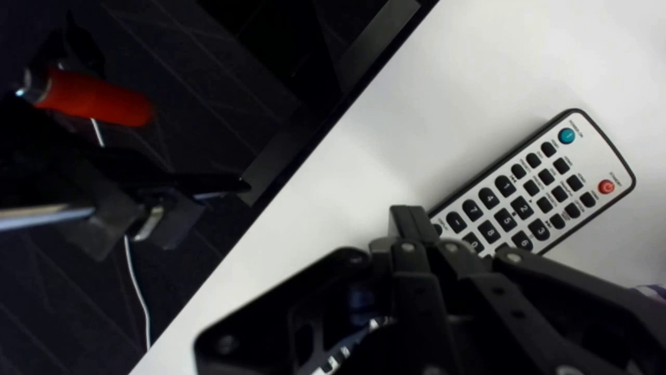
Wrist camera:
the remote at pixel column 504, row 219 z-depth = 20.1 cm
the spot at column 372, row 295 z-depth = 12.4 cm
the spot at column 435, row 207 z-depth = 21.0 cm
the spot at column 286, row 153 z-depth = 83.5 cm
